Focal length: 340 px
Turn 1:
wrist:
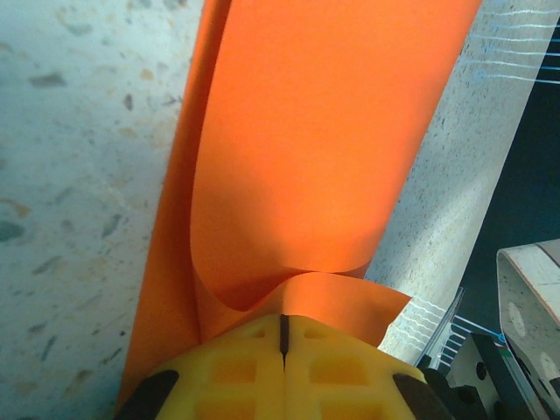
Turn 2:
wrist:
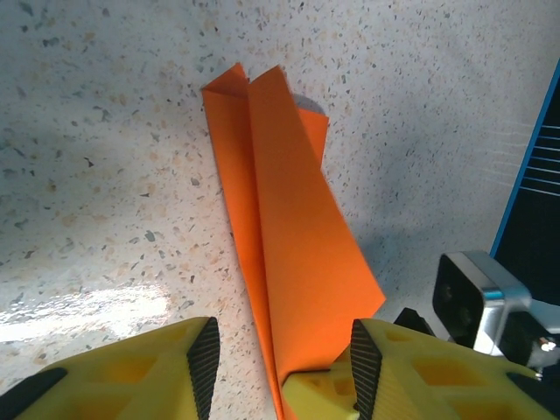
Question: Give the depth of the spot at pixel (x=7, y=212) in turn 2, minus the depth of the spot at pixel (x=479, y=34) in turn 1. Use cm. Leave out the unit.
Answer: -7.1

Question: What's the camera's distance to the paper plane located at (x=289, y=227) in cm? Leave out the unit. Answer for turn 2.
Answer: 13.8

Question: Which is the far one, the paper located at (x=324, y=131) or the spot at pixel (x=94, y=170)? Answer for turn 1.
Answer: paper located at (x=324, y=131)

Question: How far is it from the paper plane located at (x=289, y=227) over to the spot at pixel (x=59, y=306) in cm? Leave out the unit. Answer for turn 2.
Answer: 8.4

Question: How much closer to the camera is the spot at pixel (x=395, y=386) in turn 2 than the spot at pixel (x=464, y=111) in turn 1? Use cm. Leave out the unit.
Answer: 13.0

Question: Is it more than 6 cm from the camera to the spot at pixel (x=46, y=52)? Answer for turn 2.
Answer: Yep.

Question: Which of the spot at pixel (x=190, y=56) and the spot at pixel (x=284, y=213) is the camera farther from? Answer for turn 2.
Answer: spot at pixel (x=284, y=213)

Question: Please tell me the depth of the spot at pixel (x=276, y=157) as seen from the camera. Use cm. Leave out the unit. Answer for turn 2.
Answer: 13.4

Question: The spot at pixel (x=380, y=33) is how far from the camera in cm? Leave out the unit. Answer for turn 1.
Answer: 8.3

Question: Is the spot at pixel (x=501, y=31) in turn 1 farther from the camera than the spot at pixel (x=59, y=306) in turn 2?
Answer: Yep.

